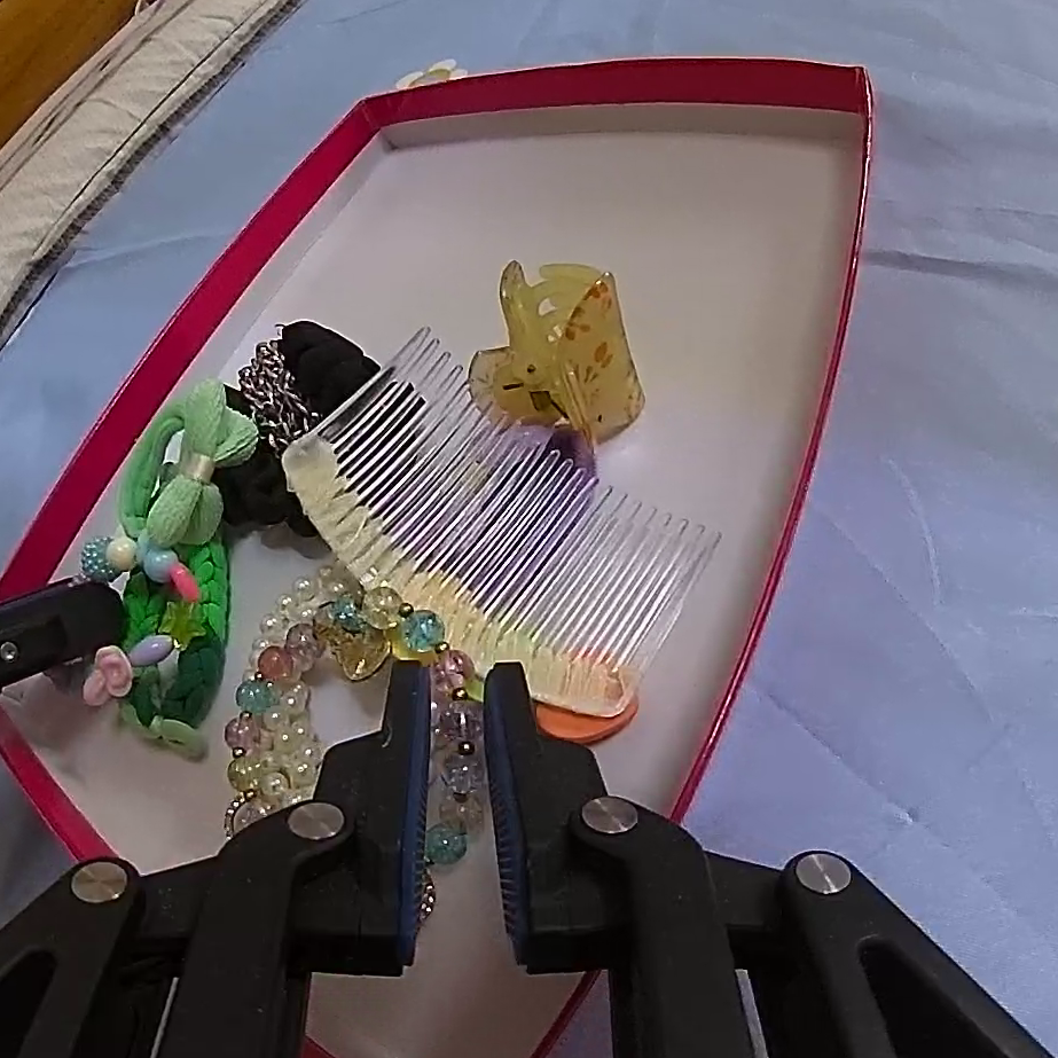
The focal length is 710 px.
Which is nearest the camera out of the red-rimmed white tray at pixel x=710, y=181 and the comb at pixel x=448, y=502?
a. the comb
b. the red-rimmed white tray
a

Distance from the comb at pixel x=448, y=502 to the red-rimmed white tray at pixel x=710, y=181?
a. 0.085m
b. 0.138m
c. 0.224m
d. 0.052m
b

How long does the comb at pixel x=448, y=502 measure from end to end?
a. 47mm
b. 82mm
b

